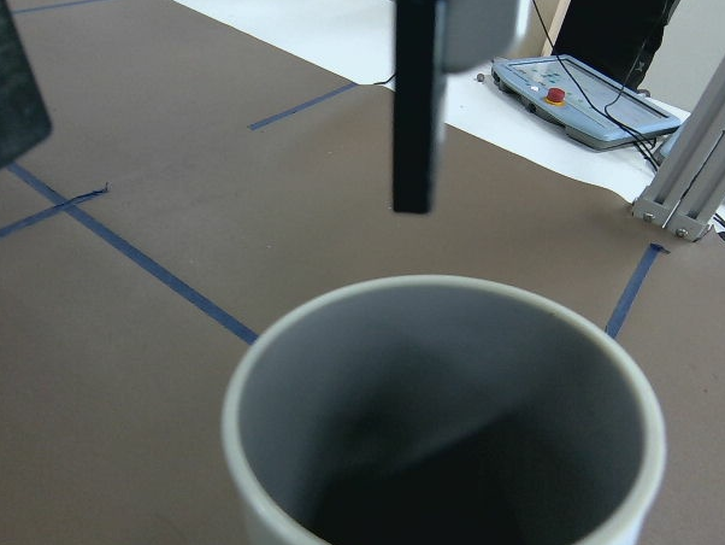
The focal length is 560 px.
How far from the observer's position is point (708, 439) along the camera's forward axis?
370 mm

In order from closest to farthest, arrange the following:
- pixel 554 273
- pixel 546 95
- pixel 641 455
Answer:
pixel 641 455, pixel 554 273, pixel 546 95

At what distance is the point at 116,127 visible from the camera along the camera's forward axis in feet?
1.80

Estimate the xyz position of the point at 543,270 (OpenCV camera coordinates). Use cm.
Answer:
(15.6, -0.2, 47.9)

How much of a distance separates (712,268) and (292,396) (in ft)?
1.69

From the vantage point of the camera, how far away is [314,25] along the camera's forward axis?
3.746ft

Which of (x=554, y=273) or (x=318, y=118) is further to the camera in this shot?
(x=318, y=118)

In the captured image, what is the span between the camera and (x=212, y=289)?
0.40 m

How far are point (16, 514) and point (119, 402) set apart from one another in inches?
2.91

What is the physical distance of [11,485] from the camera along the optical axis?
281mm

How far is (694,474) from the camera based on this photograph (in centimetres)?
34.7

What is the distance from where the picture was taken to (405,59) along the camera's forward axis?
0.09m

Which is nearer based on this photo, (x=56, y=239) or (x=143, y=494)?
(x=143, y=494)

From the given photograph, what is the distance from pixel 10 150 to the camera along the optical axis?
0.325ft

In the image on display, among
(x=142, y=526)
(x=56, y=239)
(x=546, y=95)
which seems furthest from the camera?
(x=546, y=95)

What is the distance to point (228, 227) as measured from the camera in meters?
0.46

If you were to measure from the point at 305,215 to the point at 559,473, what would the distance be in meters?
0.38

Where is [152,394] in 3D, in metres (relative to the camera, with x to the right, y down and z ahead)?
(-0.125, 0.073, 0.332)

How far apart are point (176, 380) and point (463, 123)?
0.70 meters

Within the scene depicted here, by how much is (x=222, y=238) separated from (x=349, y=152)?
0.628 ft

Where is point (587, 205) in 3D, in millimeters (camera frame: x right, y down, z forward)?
(229, -68, 566)

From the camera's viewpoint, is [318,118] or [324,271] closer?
[324,271]

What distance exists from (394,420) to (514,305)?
0.05 metres
